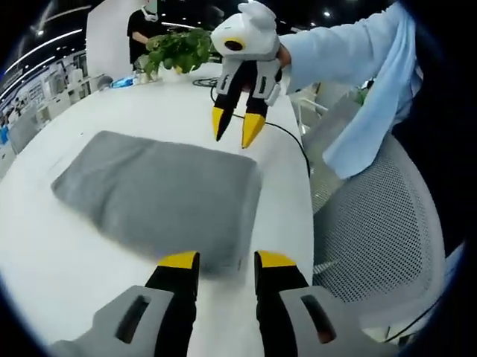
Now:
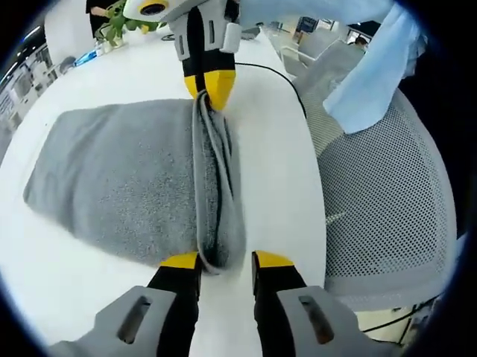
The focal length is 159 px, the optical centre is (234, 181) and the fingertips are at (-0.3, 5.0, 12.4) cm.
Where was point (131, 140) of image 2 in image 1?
[166, 170]
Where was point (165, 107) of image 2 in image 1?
[197, 151]
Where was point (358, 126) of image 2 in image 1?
[351, 171]
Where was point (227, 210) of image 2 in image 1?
[237, 234]
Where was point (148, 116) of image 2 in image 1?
[182, 155]
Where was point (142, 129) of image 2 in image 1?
[176, 165]
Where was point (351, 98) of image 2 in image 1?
[348, 146]
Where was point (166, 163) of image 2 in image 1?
[197, 192]
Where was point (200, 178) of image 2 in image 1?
[222, 206]
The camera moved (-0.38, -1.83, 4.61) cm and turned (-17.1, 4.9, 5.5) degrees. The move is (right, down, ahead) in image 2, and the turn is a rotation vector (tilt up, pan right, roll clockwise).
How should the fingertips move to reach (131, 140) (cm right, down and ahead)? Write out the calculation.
Same point in image 1: (166, 170)
Lens distortion: too large to triangulate
Depth by eye: about 15.1 cm
Right of the camera: about -11.8 cm
Down from the camera: about -4.7 cm
From the fingertips = (right, down, depth) - fingertips = (-11.8, -4.7, 15.1) - (-0.3, 5.0, 12.4) = (-11.5, -9.7, 2.7) cm
Is that point where the fingertips would close? no
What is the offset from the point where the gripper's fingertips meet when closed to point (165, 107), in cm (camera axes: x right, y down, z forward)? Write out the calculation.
Same point in image 1: (197, 151)
Lens distortion: too large to triangulate
Depth by eye: about 18.1 cm
Right of the camera: about -9.2 cm
Down from the camera: about -9.9 cm
From the fingertips = (right, down, depth) - fingertips = (-9.2, -9.9, 18.1) - (-0.3, 5.0, 12.4) = (-8.9, -14.9, 5.7) cm
Is that point where the fingertips would close? no
